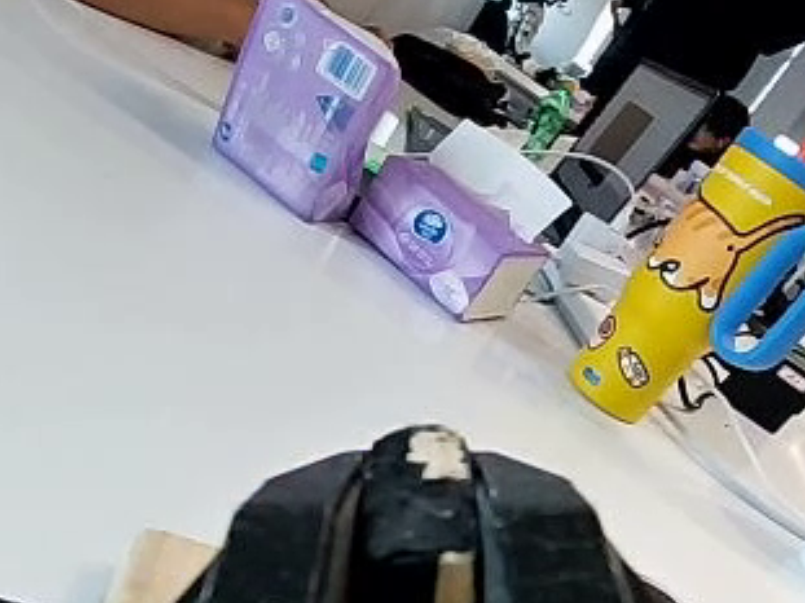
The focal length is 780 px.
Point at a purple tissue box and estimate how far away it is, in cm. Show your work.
Pixel: (309, 94)
Opposite edges: (271, 191), (339, 18)
Apparent size = sqrt((339 - 271)^2 + (191 - 18)^2) = 186 px
Actual size: about 11.9 cm
Depth = focal length * actual size / apparent size = 780 * 11.9 / 186 = 49.9 cm
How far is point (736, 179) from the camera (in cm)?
51.2
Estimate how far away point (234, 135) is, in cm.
54.8
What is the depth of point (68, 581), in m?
0.209
